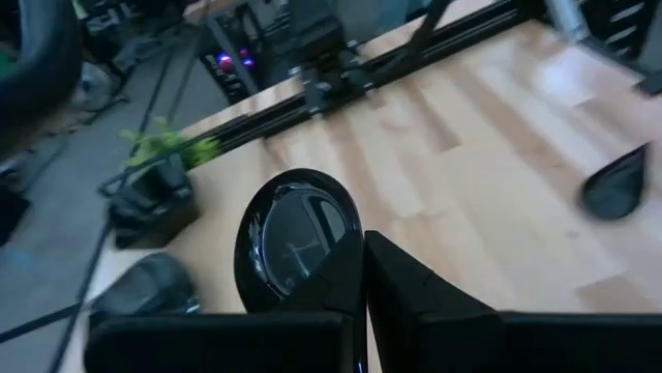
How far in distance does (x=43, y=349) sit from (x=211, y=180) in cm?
208.2

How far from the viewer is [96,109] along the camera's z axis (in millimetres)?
3924

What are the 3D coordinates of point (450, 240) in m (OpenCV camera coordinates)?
(0.135, 0.059, 0.387)

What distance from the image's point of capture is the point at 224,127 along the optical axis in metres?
0.738

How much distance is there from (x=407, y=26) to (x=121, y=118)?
3667mm

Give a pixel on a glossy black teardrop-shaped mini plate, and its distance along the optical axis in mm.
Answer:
(295, 240), 124 mm

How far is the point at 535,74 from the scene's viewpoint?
1.657ft

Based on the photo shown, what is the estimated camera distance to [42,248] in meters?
2.385

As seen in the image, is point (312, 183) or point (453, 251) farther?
point (453, 251)

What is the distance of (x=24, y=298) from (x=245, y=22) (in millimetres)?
2314

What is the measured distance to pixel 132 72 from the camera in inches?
174.69

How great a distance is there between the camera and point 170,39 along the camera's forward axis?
171.12 inches

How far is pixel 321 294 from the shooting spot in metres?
0.065

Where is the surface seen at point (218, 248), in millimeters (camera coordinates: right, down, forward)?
(-104, 53, 302)

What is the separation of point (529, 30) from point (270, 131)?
500mm

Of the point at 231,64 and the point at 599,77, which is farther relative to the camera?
the point at 231,64

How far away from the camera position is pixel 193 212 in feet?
1.094

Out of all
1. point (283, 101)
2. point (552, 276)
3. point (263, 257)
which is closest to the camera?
point (263, 257)
